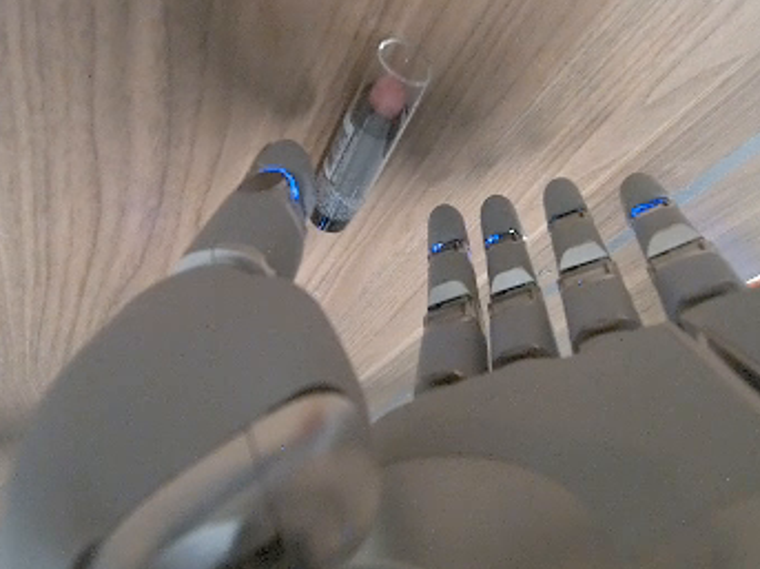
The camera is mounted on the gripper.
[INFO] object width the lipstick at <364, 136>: 1.9 centimeters
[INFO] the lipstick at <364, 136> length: 7.2 centimeters
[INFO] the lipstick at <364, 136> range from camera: 16.2 centimeters
